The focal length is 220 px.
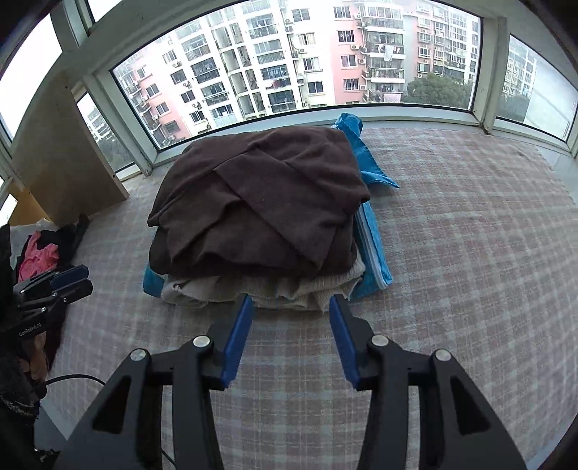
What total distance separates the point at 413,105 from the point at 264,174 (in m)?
0.42

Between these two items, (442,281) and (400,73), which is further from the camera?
(400,73)

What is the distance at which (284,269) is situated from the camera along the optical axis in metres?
0.22

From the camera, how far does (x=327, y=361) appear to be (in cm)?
21.2

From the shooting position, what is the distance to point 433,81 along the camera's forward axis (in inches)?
12.87

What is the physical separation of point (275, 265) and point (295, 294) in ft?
0.12

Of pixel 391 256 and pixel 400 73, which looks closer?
pixel 391 256

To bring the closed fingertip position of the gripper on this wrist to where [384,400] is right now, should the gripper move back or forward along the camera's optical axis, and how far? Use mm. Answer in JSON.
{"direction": "back", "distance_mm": 78}

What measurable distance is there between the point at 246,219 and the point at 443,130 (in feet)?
1.55

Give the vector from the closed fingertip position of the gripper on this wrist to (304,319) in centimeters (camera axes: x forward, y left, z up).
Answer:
(11.0, -1.6, -5.1)

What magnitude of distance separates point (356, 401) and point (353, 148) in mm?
344

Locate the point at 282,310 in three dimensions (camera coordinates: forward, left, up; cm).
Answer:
(24.9, 0.8, -8.0)

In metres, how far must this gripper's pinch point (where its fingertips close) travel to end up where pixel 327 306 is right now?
0.11

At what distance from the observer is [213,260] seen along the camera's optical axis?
0.731 feet

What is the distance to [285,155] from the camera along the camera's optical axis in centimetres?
27.3

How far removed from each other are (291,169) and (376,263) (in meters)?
0.14

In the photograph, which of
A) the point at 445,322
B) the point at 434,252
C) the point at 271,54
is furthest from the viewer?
the point at 271,54

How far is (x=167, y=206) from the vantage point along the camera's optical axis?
0.791 feet

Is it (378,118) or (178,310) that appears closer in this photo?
(178,310)

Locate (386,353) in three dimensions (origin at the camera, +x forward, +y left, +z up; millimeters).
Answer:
(72, -37, -43)

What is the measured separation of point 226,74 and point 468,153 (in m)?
0.53

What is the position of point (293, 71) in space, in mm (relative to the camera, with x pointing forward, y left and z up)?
(360, -9, 347)

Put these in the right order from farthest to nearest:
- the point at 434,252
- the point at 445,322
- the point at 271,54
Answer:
1. the point at 271,54
2. the point at 434,252
3. the point at 445,322

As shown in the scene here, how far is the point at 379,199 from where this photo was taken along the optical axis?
0.29 m

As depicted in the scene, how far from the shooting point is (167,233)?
0.755 feet

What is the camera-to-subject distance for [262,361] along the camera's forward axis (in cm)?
22.4

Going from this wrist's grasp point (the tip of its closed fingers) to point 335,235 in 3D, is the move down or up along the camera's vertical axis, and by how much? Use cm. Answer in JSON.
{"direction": "up", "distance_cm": 4.2}
